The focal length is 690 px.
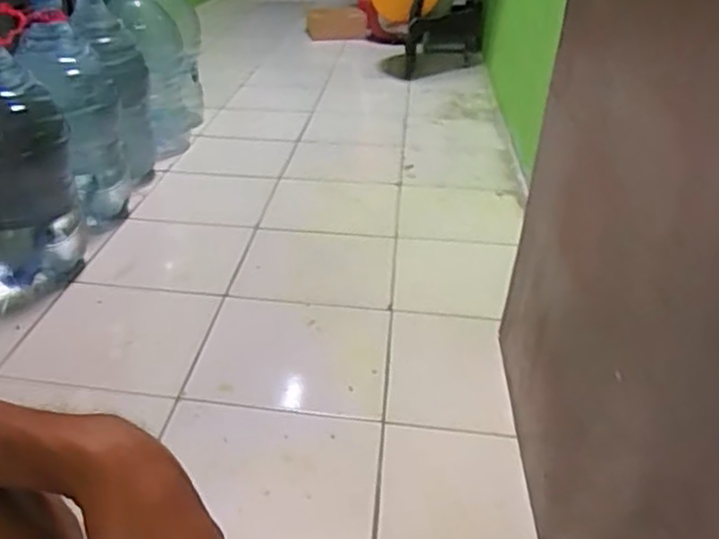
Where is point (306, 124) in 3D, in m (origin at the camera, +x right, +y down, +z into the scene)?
(-0.177, -0.453, 2.232)

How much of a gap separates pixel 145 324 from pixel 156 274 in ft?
1.236

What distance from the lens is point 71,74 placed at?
1.447 m

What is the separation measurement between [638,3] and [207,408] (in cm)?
75.4

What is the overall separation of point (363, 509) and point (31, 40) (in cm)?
122.7

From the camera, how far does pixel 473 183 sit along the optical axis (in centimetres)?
182.0

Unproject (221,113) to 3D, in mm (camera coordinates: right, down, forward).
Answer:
(-478, -527, 2372)

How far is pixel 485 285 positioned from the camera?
4.708 ft

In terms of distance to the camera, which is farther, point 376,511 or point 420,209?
point 420,209

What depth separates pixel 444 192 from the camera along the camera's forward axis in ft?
5.890

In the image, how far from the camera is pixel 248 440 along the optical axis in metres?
0.945

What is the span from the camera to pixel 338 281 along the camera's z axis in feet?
4.434

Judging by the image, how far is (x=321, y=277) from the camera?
1366mm

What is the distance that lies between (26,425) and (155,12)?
6.364 feet

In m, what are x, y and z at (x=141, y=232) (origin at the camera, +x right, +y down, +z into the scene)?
(-0.522, -0.088, 1.611)

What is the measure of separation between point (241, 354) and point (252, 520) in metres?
0.363

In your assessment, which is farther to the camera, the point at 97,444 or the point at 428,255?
the point at 428,255

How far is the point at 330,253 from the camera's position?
1.482 meters

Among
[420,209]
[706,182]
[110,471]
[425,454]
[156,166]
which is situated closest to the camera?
[110,471]

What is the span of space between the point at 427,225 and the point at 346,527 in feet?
2.907

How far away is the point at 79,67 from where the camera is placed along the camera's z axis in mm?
1509

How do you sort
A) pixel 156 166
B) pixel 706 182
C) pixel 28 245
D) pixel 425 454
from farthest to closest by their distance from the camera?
pixel 156 166
pixel 28 245
pixel 425 454
pixel 706 182
